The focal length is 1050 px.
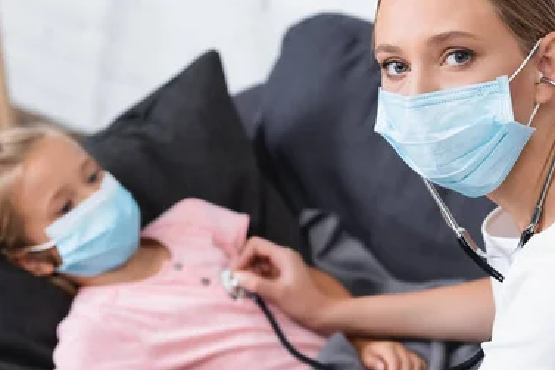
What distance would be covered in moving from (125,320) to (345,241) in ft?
1.53

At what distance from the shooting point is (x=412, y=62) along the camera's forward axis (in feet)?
3.42

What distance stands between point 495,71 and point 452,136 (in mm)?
82

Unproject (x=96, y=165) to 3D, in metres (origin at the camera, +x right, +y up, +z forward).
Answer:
(-0.27, 0.03, 1.61)

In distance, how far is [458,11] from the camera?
40.0 inches

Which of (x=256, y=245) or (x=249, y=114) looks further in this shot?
(x=249, y=114)

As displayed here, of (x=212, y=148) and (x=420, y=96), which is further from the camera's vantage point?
(x=212, y=148)

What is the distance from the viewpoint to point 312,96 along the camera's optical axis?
5.92 ft

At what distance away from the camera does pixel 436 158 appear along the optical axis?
3.62 ft

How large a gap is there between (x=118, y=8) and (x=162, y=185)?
122 centimetres

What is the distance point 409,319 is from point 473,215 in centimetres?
19

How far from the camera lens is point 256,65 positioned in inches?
102

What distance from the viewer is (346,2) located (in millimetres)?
2272

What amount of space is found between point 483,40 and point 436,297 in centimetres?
57

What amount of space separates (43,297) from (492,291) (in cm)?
64

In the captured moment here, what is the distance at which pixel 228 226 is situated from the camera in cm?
171

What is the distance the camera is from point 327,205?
184 cm

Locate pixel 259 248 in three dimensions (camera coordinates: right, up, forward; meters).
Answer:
(-0.03, -0.10, 1.60)

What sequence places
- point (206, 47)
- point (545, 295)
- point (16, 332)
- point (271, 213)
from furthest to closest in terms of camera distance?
1. point (206, 47)
2. point (271, 213)
3. point (16, 332)
4. point (545, 295)

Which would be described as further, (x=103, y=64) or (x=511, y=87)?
(x=103, y=64)

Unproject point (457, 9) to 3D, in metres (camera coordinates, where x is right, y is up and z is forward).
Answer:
(0.17, 0.17, 1.02)

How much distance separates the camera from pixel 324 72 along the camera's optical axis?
1.81 metres

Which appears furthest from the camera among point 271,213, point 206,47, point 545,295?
point 206,47
